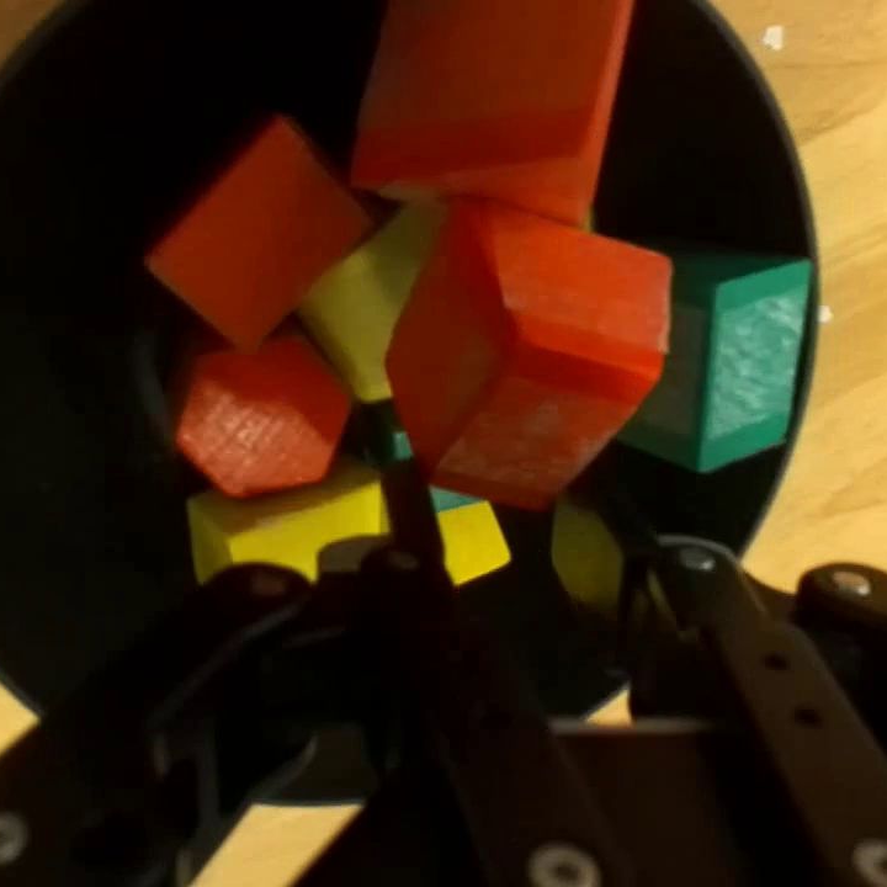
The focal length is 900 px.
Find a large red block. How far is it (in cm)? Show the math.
Location: (261, 420)
Endpoints: (176, 436), (349, 396)
Apparent size = √((349 − 176)² + (436 − 396)²) = 178 px
Physical size ≈ 3.7 cm
Depth = focal length × physical size / apparent size = 900 × 3.7 / 178 = 18.7 cm
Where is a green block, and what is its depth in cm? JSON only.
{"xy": [711, 420], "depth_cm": 17.2}
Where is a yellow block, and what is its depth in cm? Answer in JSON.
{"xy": [349, 312], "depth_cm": 18.3}
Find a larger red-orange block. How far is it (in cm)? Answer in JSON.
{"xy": [497, 69], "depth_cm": 14.4}
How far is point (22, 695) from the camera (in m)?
0.17
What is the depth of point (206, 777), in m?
0.10
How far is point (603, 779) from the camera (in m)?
0.09
